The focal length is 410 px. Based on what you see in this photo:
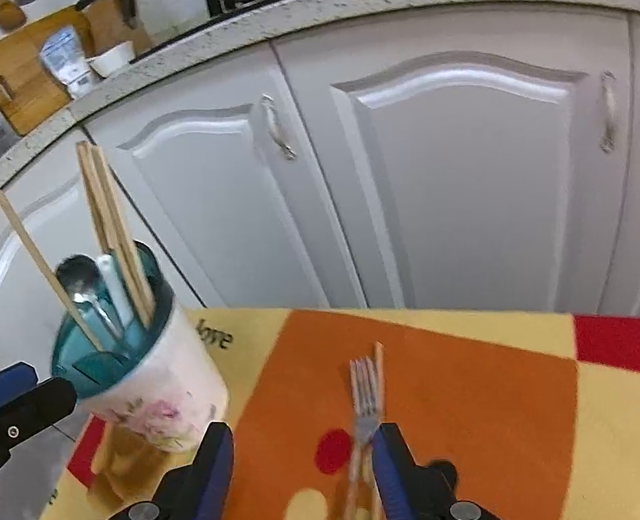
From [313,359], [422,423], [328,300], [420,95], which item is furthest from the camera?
[328,300]

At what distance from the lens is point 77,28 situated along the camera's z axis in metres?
0.862

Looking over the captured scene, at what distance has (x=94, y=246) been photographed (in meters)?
0.734

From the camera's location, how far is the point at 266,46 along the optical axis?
490mm

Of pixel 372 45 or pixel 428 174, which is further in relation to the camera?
pixel 428 174

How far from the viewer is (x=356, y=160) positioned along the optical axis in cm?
58.2

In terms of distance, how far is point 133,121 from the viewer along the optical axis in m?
0.650

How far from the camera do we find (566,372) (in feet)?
0.839

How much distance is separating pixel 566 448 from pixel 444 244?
44.3cm

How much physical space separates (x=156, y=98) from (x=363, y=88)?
340 millimetres

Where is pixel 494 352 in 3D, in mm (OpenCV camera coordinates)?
(137, 67, 291)

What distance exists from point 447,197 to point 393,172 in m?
0.086

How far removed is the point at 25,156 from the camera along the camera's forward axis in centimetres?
56.2

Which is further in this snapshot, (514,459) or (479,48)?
(479,48)

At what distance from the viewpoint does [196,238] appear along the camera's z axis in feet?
2.762

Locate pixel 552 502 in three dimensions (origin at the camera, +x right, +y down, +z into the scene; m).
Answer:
(0.151, 0.144, 0.192)

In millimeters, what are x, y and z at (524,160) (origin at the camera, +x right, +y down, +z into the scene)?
(268, -141, 481)

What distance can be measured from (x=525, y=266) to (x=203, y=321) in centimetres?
49.2

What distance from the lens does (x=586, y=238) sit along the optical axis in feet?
1.684

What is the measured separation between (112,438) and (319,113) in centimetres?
47.9

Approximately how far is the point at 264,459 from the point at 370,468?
0.085 m

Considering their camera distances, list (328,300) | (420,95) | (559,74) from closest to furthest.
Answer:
(559,74), (420,95), (328,300)

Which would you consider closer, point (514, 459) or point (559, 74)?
point (514, 459)
